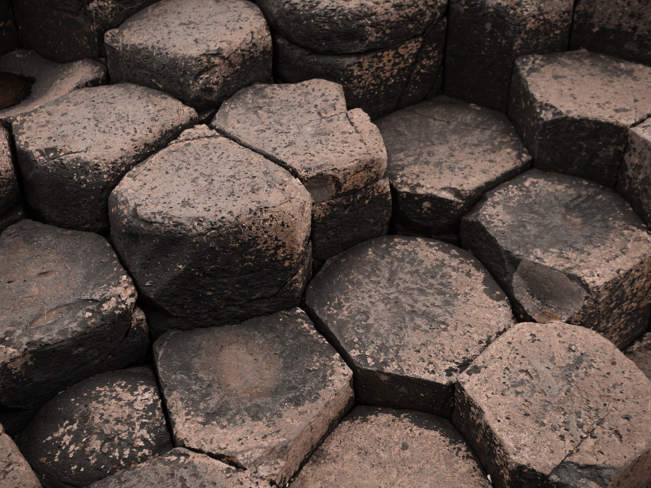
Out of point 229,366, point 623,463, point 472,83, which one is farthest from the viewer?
point 472,83

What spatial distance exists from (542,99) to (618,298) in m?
0.84

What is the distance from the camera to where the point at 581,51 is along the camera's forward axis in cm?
258

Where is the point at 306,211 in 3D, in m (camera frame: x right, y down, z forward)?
(-0.06, -0.11, 2.04)

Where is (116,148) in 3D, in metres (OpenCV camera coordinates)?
(-0.71, -0.33, 2.05)

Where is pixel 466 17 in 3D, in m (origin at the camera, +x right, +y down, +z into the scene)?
(0.60, -0.96, 2.50)

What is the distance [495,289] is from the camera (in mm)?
2295

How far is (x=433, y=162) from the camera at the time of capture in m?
2.49

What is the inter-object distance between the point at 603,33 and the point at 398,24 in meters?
0.89

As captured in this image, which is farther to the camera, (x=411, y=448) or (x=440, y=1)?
(x=440, y=1)

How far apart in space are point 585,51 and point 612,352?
4.40 feet

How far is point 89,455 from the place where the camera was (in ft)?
6.25

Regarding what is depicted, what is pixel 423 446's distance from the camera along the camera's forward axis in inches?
80.6

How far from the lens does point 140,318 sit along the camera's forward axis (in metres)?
2.05

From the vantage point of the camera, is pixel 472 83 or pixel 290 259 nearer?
pixel 290 259

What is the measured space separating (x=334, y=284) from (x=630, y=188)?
4.07 ft

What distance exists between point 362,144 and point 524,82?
0.81 metres

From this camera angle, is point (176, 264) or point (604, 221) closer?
point (176, 264)

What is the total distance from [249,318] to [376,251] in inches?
22.9

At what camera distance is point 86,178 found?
79.4 inches

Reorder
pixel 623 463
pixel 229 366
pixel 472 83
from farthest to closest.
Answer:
1. pixel 472 83
2. pixel 229 366
3. pixel 623 463

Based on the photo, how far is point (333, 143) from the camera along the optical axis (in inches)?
85.7

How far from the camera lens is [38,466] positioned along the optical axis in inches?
75.4
